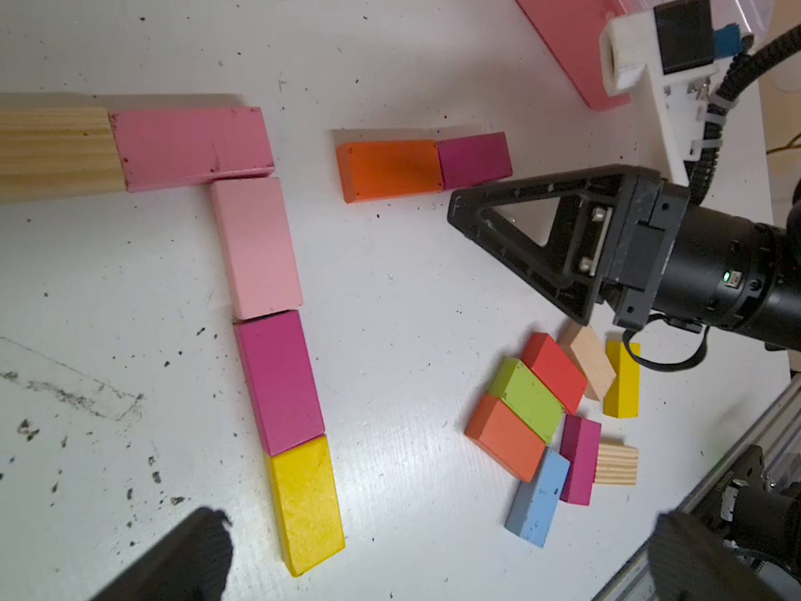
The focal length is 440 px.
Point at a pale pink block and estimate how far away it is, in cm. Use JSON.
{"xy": [249, 204], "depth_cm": 20.7}
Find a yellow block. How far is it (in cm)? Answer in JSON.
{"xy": [302, 476], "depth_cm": 21.9}
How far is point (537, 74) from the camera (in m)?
0.344
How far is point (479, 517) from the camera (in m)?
0.297
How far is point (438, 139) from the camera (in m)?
0.288
